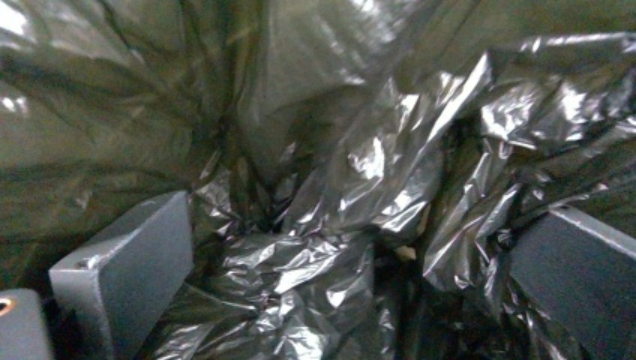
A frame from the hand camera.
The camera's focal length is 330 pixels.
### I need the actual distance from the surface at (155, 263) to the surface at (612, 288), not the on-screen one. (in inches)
Around 3.8 in, point to point.

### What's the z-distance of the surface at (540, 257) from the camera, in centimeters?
It's 8.2 cm away.

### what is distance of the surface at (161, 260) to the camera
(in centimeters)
It's 7.6 cm away.

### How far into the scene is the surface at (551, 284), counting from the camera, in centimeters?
Roughly 7.9 cm from the viewpoint.

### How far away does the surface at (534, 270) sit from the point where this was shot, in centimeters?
Approximately 8.3 cm.

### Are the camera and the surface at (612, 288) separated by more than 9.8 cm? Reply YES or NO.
NO

